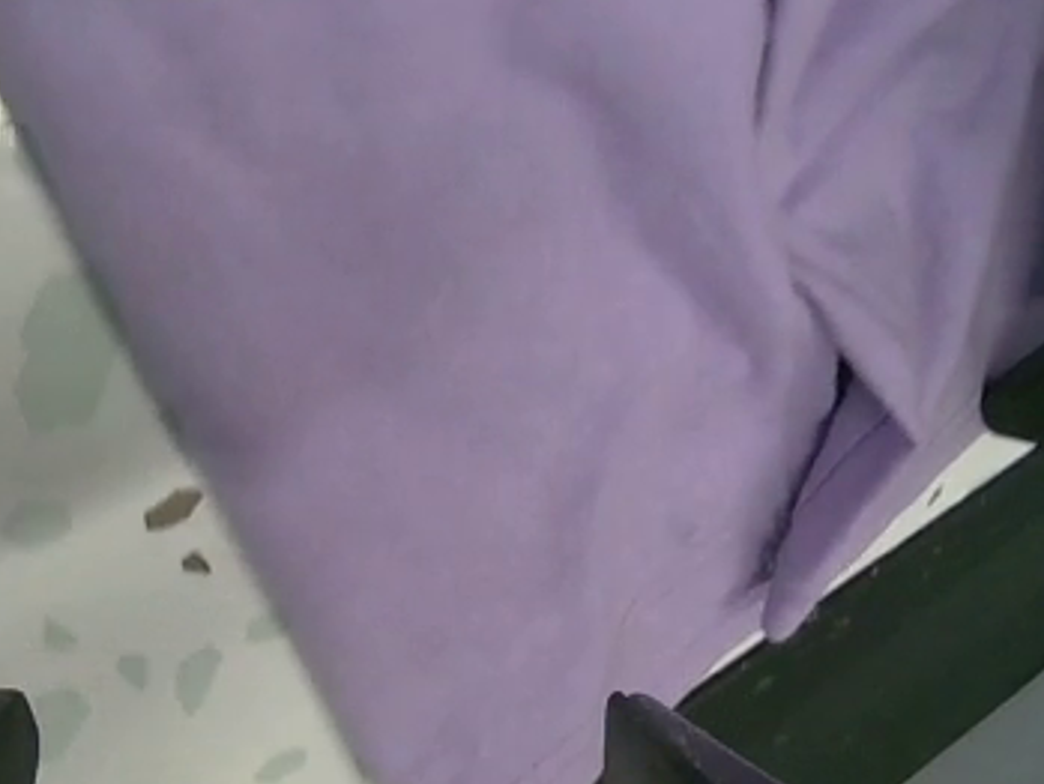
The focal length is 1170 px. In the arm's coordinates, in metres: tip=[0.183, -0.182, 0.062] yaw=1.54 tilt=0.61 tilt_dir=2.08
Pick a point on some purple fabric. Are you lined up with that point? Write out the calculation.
Purple fabric: pixel (560, 175)
Spot straight below the gripper: (148, 515)
Offset right in the image: about 0.081 m
Offset up in the image: about 0.045 m
Image right, in the arm's axes = (cos(yaw), sin(yaw)) = (cos(1.54), sin(1.54)) = (0.031, 1.000)
Image up, in the arm's axes = (-sin(yaw), cos(yaw)) = (-1.000, 0.031)
Move = offset right * image right + offset up * image up = 0.081 * (0.031, 1.000) + 0.045 * (-1.000, 0.031) = (-0.042, 0.082) m
Target = tip + move = (0.183, -0.182) + (-0.042, 0.082) = (0.141, -0.100) m
Length of the move = sqrt((-0.042)^2 + 0.082^2) = 0.092 m
Lined up (within 0.02 m)? 0.092 >= 0.02, so no
